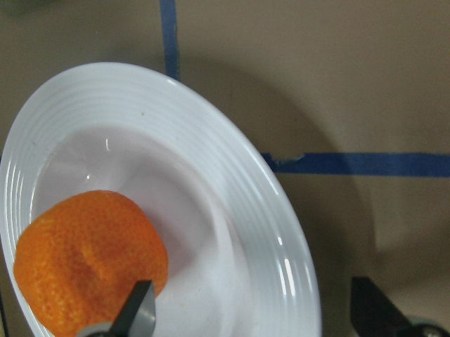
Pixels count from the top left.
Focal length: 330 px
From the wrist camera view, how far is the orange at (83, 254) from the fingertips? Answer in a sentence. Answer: The orange at (83, 254) is located 8.0 centimetres from the end effector's fingertips.
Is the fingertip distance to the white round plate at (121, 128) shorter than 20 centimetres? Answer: Yes
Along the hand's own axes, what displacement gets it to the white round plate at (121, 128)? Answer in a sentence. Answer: The fingertips will meet the white round plate at (121, 128) after a gripper-frame move of 6.5 centimetres left, 7.7 centimetres up and 1.4 centimetres forward.
